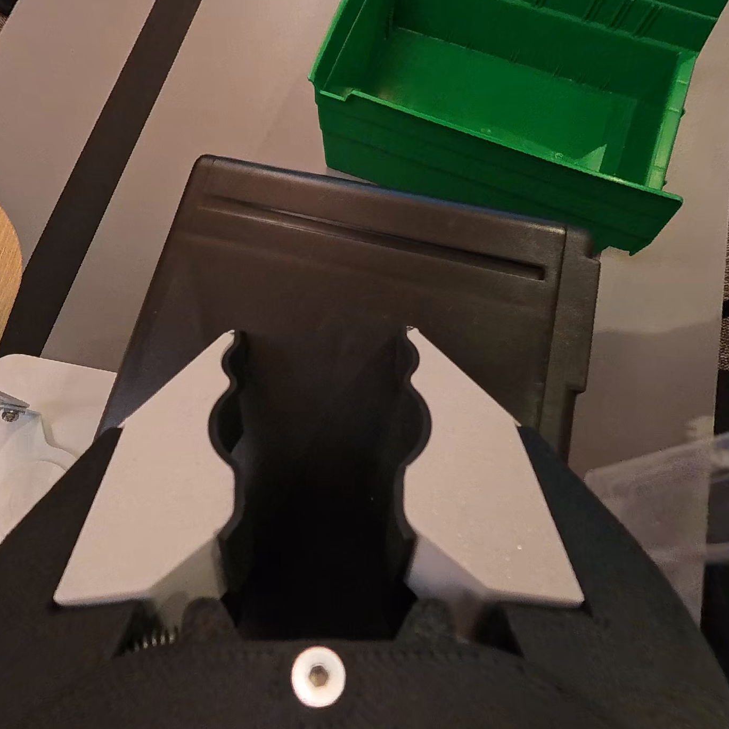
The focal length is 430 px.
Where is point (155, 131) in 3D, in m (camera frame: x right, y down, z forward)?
(-0.210, -0.231, 0.416)

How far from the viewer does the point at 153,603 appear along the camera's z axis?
58 mm

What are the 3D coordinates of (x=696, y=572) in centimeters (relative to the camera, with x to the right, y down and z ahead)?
(25.5, 16.3, 35.7)

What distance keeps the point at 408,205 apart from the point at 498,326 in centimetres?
5.8

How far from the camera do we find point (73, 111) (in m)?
0.413

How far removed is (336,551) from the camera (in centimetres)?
13.7

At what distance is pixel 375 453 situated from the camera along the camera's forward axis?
14.6cm

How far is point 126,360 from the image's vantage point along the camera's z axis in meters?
0.148

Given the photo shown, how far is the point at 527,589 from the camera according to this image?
0.208 feet

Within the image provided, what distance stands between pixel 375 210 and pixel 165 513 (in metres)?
0.136

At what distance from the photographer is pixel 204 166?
0.556 feet

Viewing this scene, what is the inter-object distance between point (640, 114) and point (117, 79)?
520 millimetres

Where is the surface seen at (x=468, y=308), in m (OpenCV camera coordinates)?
(0.037, -0.020, 0.161)

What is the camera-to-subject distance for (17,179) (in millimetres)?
389

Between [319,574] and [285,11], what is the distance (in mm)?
560

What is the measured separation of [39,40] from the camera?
0.431 m

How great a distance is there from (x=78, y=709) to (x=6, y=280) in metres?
0.238
